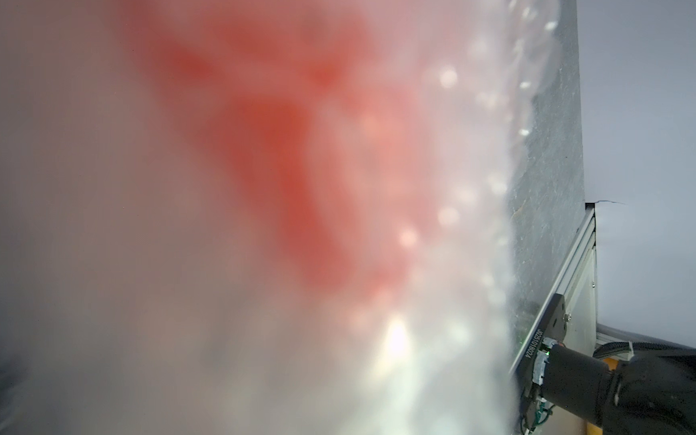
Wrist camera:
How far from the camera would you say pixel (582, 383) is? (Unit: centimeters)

roughly 26.7 cm

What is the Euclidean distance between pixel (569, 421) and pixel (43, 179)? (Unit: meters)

roughly 0.680 m

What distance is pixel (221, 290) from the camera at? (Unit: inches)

roughly 4.1 in

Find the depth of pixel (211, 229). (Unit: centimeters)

roughly 10.2 cm

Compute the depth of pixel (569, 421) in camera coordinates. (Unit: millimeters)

roughly 450 mm

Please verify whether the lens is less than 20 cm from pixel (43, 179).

yes

